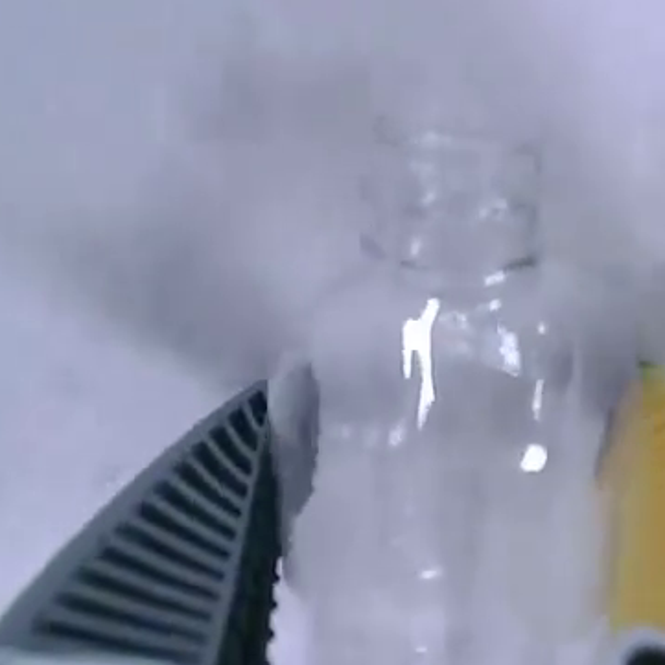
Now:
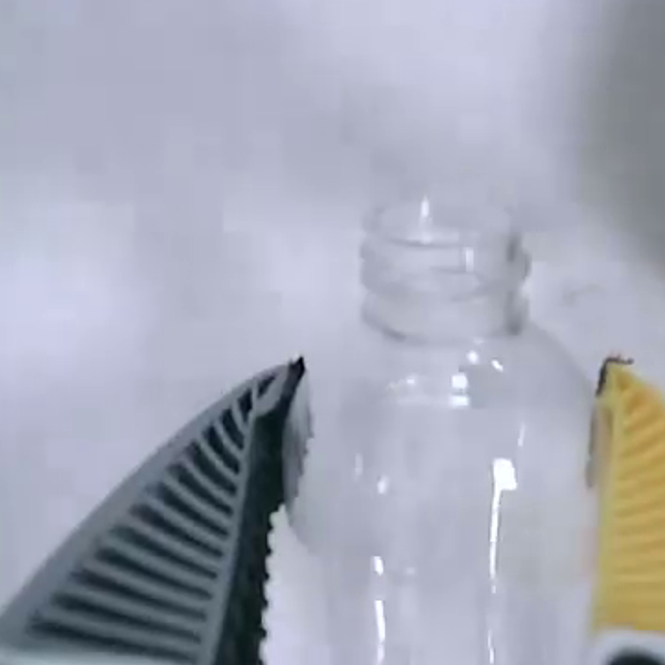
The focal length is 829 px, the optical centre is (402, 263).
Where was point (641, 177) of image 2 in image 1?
out of view
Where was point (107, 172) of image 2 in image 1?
out of view
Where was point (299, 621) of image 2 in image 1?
hidden
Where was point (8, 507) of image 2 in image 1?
out of view
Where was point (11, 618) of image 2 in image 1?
on the gripper
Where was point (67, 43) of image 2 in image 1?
out of view
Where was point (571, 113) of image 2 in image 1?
out of view
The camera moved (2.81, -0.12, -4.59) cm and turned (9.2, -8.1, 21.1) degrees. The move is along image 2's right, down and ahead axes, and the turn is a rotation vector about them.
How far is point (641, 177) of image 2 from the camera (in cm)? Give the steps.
Match in image 1: out of view, so can't triangulate
Estimated depth ≈ 15.0 cm
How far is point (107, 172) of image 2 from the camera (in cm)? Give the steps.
Match in image 1: out of view, so can't triangulate
Estimated depth ≈ 14.8 cm
